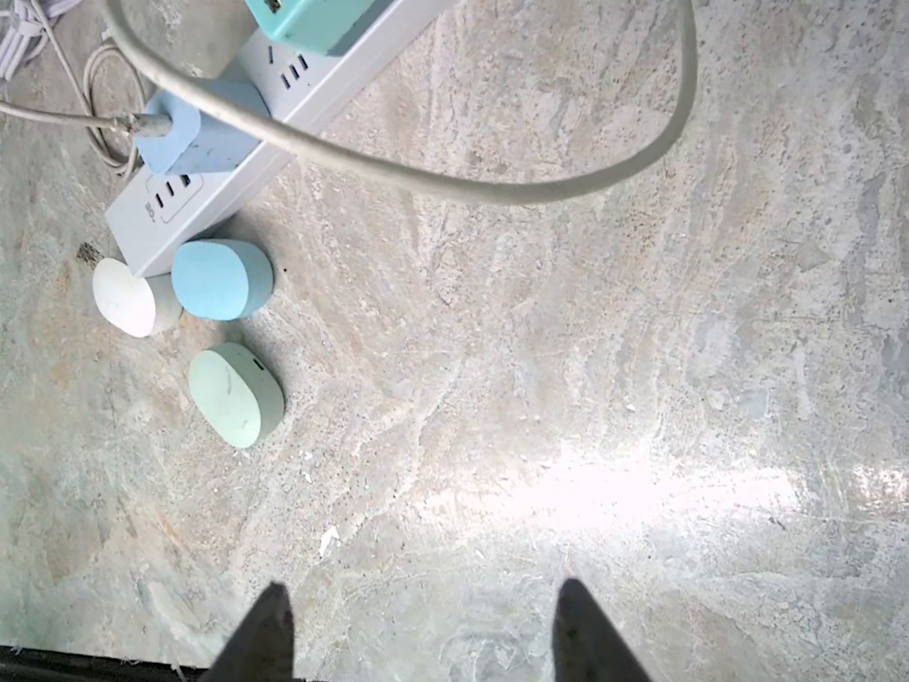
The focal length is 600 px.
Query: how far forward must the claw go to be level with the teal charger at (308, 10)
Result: About 17.6 cm
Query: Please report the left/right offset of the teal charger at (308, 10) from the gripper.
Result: Left 3.9 cm
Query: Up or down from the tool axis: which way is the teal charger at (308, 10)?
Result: Up
